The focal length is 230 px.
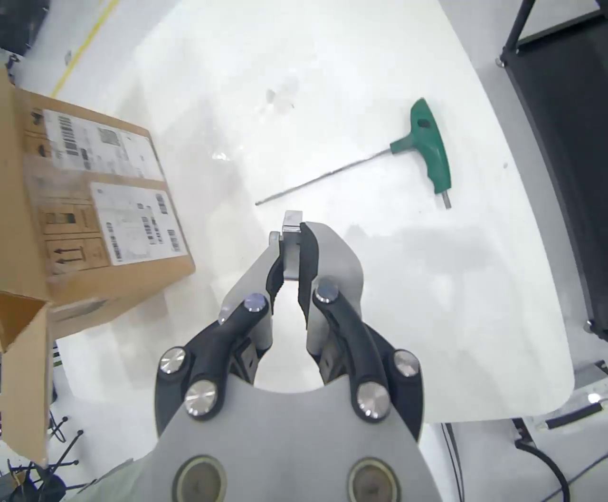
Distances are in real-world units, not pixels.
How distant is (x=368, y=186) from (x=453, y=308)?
0.432ft

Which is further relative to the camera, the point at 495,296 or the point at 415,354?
the point at 415,354

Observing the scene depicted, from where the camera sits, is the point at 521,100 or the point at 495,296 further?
the point at 521,100

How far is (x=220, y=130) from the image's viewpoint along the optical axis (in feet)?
0.92

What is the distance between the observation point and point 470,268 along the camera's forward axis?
181mm

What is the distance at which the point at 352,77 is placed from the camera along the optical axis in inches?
8.24

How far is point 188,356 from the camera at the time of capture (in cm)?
6.7

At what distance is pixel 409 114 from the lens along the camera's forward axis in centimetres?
19.2

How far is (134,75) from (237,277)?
37.1 cm

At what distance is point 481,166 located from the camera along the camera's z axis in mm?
172

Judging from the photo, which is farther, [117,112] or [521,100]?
[521,100]

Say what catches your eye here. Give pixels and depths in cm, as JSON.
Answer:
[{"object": "small metal block", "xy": [291, 223], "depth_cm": 12.5}, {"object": "green T-handle key", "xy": [427, 143], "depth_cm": 17.6}]

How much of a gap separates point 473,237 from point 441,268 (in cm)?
3.6

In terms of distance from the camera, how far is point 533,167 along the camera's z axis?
0.58m

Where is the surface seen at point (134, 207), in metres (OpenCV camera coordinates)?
(-0.199, -0.039, 0.272)

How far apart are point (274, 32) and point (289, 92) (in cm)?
7.3

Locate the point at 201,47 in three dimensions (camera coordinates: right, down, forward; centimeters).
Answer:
(-12.5, -25.3, 28.4)

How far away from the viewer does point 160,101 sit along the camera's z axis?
323 mm
